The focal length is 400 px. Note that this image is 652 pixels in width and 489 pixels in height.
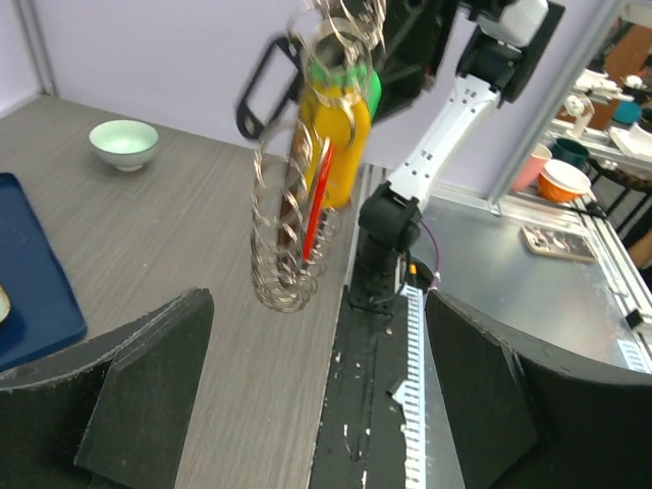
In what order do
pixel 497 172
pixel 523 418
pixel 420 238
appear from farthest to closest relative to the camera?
1. pixel 497 172
2. pixel 420 238
3. pixel 523 418

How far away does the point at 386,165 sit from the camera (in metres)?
0.888

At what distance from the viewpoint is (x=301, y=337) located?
53.8 cm

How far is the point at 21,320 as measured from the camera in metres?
0.473

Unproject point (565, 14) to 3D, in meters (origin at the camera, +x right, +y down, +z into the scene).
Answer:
(0.384, -0.373, 0.636)

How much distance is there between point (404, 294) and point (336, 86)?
1.783 feet

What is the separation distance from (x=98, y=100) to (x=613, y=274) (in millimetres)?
1136

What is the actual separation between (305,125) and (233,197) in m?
0.622

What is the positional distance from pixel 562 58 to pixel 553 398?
2.603 ft

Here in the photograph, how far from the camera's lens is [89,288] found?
0.524 metres

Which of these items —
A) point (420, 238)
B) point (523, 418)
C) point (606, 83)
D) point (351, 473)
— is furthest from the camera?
point (606, 83)

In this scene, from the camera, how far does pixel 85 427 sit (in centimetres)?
6.9

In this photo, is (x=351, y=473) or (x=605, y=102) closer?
(x=351, y=473)

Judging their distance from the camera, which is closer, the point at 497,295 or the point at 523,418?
the point at 523,418

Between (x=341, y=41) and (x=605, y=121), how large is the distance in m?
1.464

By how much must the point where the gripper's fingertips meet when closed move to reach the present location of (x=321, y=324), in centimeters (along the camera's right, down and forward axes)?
(-0.4, 9.1, 41.2)

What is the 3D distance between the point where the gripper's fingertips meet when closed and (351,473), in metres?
0.361

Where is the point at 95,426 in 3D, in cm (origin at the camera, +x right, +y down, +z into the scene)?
(-4.2, 3.3, 7.2)

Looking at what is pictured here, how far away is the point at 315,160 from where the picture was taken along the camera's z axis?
12.5 cm

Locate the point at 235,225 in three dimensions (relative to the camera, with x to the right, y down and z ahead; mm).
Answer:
(-152, -35, 667)

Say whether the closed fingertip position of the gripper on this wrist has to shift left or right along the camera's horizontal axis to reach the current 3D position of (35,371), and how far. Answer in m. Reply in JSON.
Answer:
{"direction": "left", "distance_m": 0.050}

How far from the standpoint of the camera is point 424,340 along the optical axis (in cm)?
57.6

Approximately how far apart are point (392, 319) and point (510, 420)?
1.694 feet

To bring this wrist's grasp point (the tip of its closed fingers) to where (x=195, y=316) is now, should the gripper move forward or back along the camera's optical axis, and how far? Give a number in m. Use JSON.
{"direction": "back", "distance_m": 0.022}

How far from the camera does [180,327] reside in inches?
4.50

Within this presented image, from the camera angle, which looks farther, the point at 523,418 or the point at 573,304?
the point at 573,304

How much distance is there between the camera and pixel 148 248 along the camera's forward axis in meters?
0.594
